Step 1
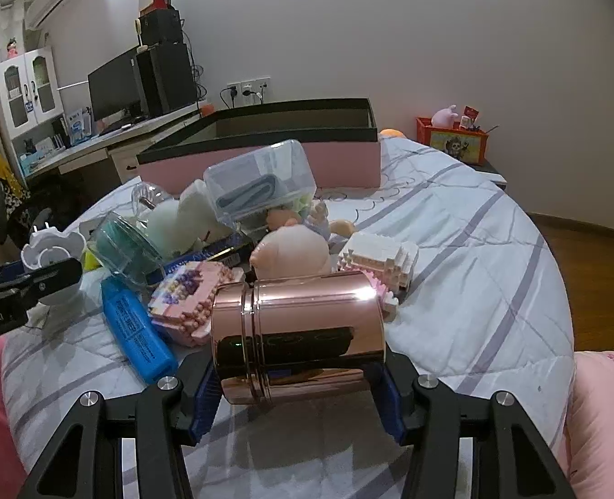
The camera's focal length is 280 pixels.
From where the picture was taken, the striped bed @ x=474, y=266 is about 0.157 metres away.
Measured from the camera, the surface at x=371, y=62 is 1.090 metres away.
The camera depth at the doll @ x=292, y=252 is 0.131 metres.
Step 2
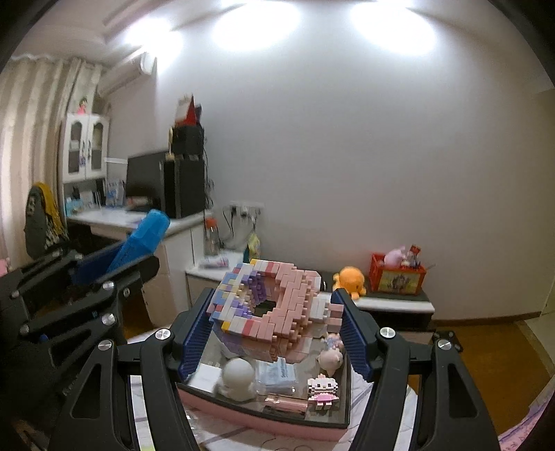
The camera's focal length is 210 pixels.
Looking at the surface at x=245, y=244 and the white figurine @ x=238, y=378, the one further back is the surface at x=245, y=244.
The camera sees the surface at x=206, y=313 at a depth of 0.092 metres.
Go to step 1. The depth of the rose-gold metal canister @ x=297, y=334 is 0.081 metres.
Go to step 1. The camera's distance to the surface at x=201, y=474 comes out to 0.077 metres.
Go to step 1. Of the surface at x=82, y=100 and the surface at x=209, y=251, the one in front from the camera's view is the surface at x=209, y=251.
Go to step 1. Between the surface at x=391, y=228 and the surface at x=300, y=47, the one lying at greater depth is the surface at x=300, y=47.
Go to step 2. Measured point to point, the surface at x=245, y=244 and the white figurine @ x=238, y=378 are 1.235 metres apart.
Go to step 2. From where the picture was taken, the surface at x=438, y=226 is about 1.079 metres away.
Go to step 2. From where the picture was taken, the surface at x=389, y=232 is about 1.187 metres away.
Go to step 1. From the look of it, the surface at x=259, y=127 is 0.448 metres from the camera.
